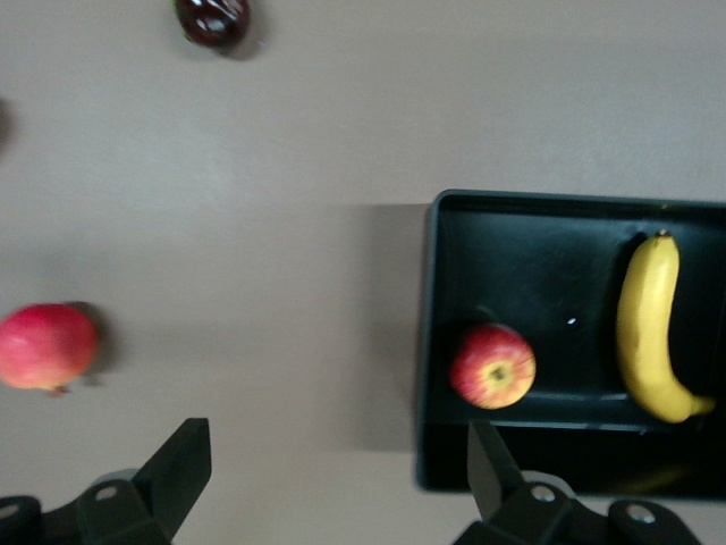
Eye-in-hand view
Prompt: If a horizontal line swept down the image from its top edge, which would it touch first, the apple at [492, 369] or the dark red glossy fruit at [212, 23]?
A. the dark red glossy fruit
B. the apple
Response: A

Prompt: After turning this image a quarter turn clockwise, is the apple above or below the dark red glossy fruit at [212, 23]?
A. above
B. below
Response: B

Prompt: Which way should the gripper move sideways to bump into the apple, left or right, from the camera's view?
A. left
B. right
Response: B

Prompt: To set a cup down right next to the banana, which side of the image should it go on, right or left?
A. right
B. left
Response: A

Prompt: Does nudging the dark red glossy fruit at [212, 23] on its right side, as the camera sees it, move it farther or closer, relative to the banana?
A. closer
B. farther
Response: B

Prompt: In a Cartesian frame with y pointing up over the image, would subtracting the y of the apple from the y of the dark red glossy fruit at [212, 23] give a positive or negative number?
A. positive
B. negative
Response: A

